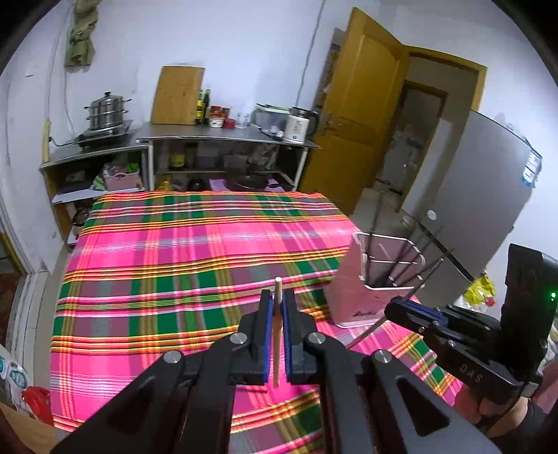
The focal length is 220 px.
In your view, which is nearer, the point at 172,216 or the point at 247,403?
the point at 247,403

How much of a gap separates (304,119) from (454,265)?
1239mm

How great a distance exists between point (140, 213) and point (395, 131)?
3734 mm

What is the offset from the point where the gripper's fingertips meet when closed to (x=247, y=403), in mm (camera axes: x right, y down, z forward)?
(-36, 178, 90)

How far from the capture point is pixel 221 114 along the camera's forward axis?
1.319 m

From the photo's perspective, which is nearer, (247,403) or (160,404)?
(160,404)

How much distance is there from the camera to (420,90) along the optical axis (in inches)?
79.87

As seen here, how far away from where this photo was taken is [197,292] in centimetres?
33.6

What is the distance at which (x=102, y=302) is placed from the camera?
0.855ft

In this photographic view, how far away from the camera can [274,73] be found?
1290 millimetres

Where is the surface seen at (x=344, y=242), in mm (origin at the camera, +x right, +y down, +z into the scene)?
(183, 7, 549)

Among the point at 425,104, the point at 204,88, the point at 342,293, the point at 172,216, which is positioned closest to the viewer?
the point at 342,293

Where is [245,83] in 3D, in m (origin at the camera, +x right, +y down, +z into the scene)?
(-0.221, -1.158, 1.271)

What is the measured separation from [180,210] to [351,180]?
1.778 metres

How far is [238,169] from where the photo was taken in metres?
1.538

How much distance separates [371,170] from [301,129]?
1.077m

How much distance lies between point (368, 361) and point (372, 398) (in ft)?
0.051

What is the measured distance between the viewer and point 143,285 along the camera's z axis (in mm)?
314

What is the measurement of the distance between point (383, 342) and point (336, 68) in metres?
1.628

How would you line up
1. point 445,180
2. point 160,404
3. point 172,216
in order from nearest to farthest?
1. point 160,404
2. point 172,216
3. point 445,180

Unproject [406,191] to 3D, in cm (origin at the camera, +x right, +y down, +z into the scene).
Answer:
(189.4, -70.3, 264.4)

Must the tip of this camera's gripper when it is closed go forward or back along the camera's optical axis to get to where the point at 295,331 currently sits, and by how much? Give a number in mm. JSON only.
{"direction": "back", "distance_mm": 47}

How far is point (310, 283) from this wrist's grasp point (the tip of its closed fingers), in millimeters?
297

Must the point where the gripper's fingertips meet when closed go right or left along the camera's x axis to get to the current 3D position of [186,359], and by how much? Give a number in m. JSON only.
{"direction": "left", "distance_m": 0.034}

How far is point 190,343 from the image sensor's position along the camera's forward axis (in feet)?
0.880

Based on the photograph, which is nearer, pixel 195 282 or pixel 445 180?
pixel 195 282

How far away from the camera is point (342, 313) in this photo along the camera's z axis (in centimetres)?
34.0
